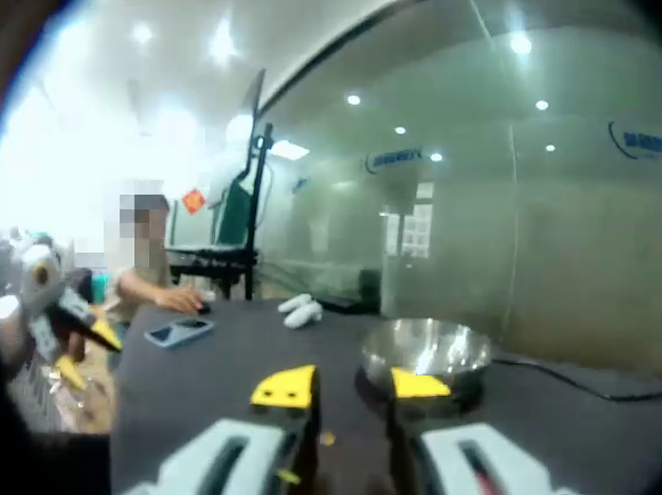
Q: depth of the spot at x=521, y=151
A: 41.9 cm
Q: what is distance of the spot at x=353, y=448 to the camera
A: 18.4 cm
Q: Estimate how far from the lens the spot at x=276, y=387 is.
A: 7.9 cm
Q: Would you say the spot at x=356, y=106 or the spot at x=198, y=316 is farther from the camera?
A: The spot at x=356, y=106
